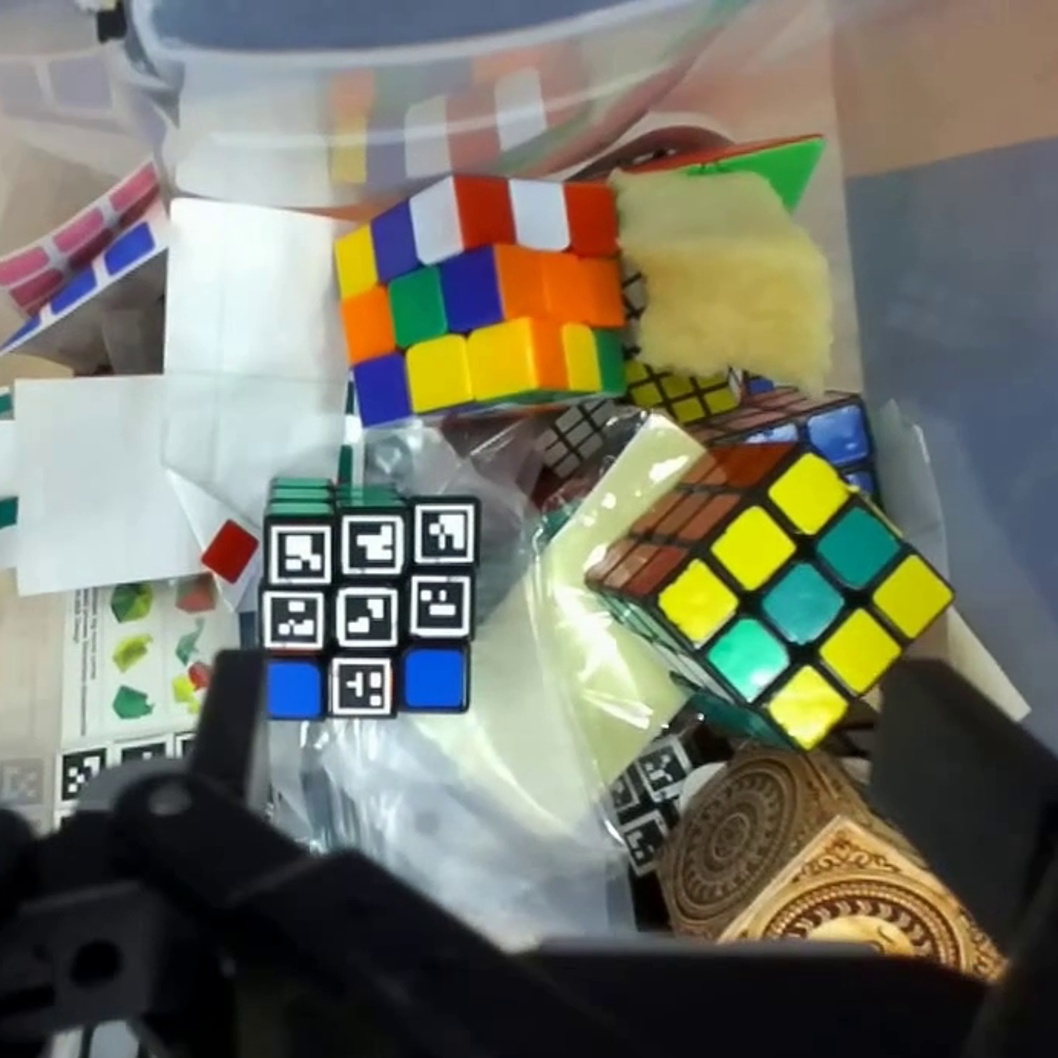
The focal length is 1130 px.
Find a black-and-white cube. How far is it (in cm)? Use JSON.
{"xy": [442, 592], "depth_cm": 28.4}
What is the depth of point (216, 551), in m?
0.320
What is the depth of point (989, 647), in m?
0.308
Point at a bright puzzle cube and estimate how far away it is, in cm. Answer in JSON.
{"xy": [762, 577], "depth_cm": 26.6}
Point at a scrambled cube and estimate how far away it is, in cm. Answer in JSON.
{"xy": [476, 270], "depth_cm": 28.0}
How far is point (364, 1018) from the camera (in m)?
0.082
